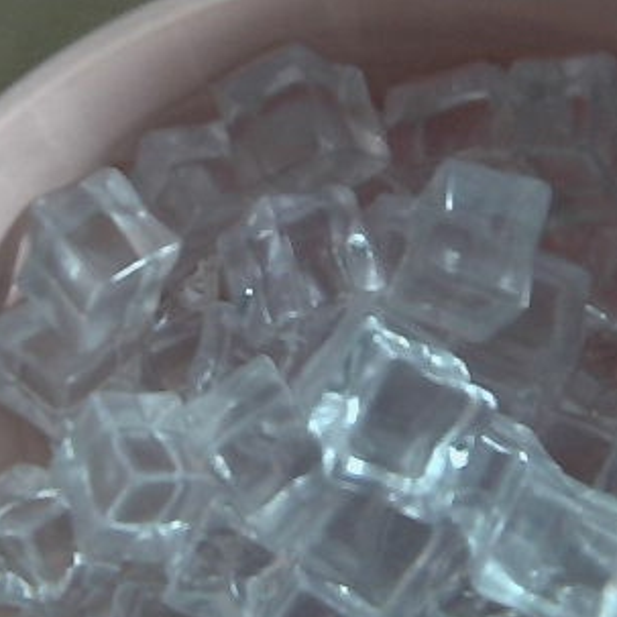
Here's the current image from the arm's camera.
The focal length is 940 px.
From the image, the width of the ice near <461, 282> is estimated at 2.2 centimeters.
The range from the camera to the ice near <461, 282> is 16.0 centimeters.
